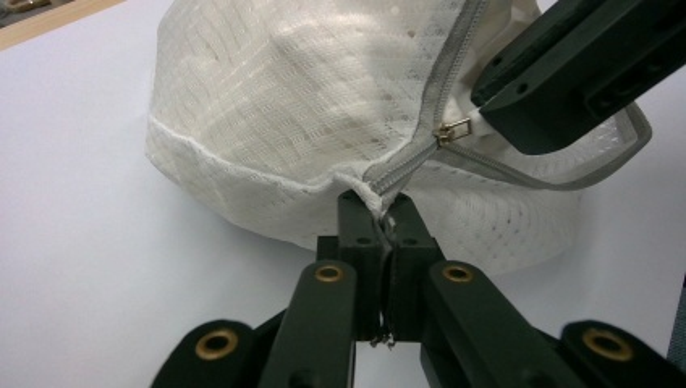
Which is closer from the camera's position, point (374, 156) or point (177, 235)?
point (374, 156)

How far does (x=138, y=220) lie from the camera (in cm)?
20.2

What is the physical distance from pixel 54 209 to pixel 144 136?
0.230 feet

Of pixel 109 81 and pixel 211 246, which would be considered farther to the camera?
pixel 109 81

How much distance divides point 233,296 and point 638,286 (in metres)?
0.21

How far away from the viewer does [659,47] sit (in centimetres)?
7.9

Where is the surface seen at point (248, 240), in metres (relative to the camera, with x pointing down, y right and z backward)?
(0.026, -0.053, -0.197)

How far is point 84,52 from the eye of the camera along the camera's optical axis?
11.85 inches

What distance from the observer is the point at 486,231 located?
146mm

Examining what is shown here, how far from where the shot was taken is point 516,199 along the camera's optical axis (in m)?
0.15

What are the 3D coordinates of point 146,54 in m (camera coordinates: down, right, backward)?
(-0.122, -0.171, -0.302)

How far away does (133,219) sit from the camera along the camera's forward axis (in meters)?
0.20

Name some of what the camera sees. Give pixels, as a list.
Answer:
- grey zipper [448, 71]

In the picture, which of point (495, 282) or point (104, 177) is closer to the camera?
point (495, 282)

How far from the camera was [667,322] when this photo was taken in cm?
17.7

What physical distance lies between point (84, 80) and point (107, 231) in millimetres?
157

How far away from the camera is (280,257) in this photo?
7.53 inches

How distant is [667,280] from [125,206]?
31.0 cm
